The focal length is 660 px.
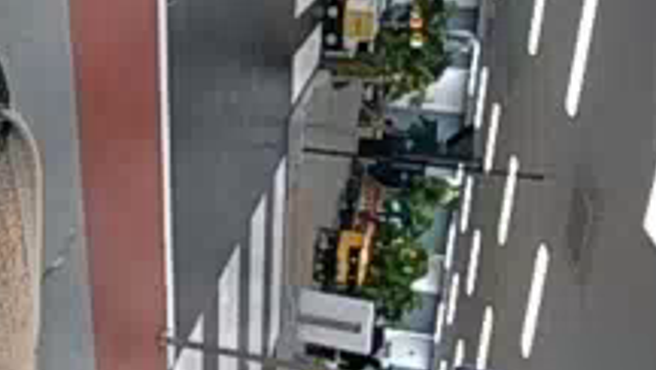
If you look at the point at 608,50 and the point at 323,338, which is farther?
the point at 323,338

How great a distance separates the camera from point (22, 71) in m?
1.896

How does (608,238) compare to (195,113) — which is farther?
(608,238)

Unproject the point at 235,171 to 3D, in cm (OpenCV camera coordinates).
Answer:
(-70.5, -10.4, 493.4)

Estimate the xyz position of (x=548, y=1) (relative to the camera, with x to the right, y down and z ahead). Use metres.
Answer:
(2.532, -2.154, 7.907)

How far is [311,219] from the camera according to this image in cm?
892.2

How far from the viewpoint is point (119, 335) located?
3008 mm

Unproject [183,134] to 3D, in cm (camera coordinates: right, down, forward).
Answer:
(-79.9, -27.5, 356.3)

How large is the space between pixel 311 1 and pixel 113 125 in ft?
17.401

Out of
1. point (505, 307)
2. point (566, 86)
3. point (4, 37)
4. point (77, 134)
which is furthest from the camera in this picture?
point (505, 307)

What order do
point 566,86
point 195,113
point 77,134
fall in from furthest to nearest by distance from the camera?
point 566,86
point 195,113
point 77,134

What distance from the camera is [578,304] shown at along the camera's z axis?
5764mm

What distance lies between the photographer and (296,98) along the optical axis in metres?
7.337

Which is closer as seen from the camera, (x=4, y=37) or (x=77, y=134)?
(x=4, y=37)

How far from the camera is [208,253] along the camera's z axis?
440.6cm

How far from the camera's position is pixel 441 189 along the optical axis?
1403.3 centimetres

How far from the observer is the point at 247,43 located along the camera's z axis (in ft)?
15.839

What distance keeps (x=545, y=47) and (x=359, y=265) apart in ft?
12.717

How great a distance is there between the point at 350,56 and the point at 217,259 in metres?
4.978

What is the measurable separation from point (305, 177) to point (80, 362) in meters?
5.598

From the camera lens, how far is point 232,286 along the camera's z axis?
16.942 feet

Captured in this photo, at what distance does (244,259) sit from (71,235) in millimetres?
3202

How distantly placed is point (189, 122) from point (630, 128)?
3.090 meters
